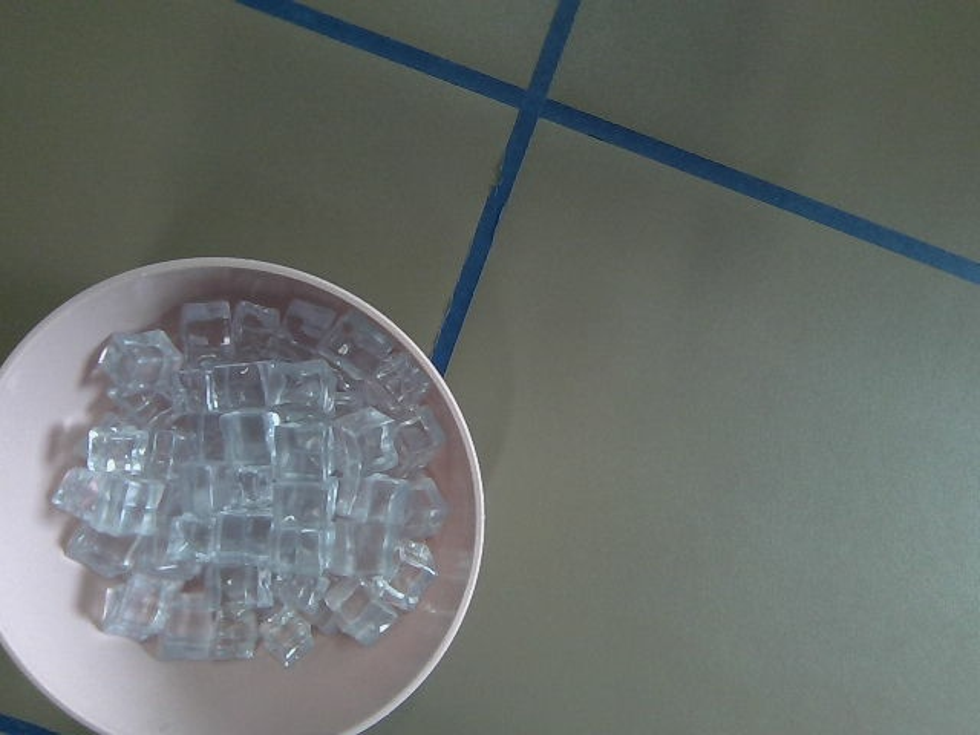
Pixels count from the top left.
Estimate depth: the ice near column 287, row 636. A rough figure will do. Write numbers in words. thirty-three centimetres
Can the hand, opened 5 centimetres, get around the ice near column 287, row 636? yes
